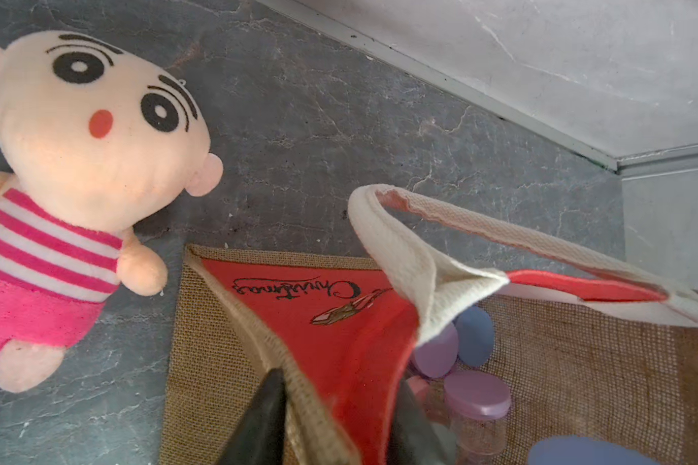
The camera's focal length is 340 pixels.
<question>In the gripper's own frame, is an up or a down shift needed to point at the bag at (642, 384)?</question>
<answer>Down</answer>
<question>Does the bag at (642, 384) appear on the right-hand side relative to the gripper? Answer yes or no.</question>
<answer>Yes</answer>
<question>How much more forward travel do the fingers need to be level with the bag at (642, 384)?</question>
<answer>About 66 mm</answer>
